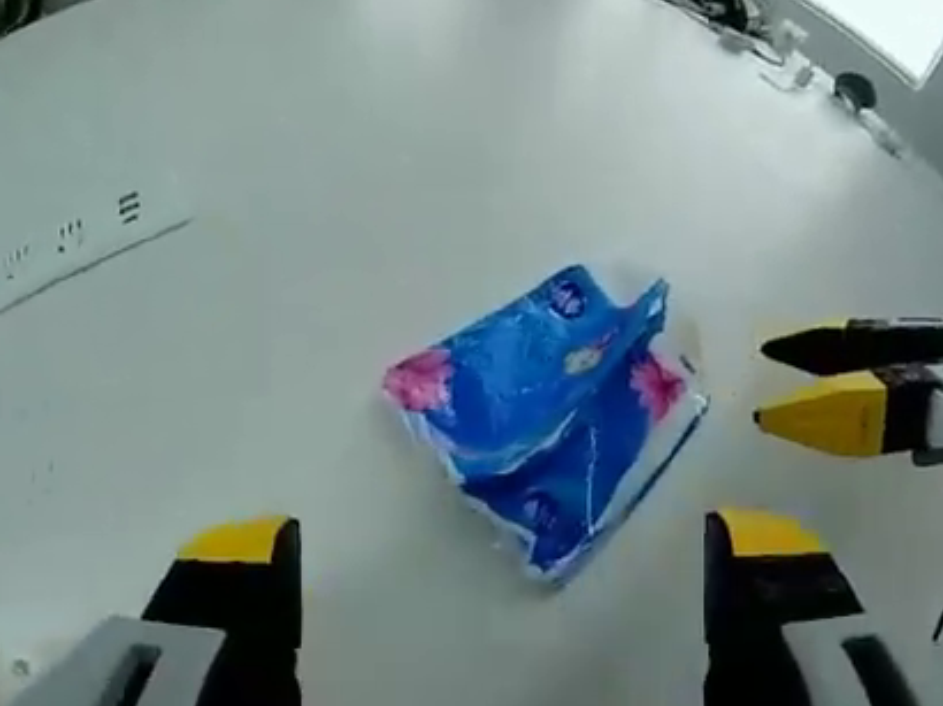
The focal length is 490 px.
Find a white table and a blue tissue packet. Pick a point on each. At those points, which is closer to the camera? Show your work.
White table: at (327, 83), depth ≈ 33.6 cm
Blue tissue packet: at (546, 412), depth ≈ 18.4 cm
Compare the depths: 18.4 < 33.6
Closer: blue tissue packet
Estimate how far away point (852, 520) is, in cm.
21.1
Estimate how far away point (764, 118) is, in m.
0.558
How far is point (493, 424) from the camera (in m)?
0.185
